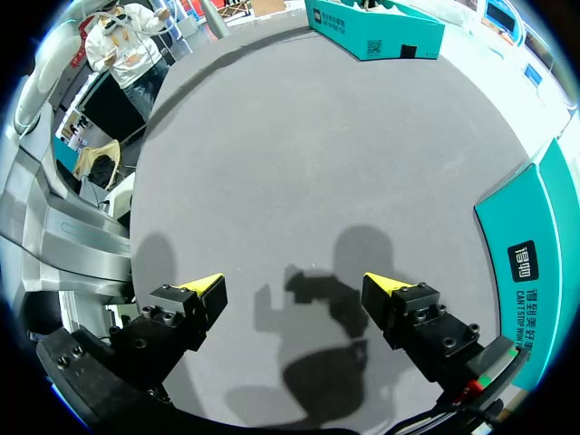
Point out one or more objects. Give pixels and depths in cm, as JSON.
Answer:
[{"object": "bare table", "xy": [299, 154], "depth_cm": 27.9}]

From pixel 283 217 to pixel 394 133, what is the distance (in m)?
0.22

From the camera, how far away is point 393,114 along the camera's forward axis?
0.28 meters

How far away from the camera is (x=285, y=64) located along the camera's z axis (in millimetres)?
379

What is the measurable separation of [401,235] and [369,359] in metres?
0.17

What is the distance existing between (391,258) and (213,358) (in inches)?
11.20

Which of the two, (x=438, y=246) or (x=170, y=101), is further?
(x=170, y=101)

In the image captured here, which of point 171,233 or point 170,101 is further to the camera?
point 170,101

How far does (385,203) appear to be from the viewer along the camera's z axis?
232mm

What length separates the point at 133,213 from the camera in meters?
0.32

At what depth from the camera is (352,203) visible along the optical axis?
0.24 m

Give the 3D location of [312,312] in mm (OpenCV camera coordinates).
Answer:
(22, 124, 205)

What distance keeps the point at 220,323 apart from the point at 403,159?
0.35 meters

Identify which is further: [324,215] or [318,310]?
[324,215]

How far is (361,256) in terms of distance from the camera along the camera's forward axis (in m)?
0.22

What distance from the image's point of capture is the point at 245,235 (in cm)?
25.3

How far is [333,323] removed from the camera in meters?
0.20

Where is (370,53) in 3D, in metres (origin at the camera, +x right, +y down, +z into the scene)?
(0.182, -0.368, 0.321)
